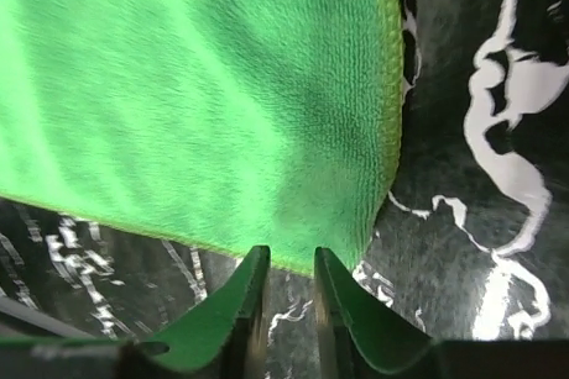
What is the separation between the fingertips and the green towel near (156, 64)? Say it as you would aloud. Three inches
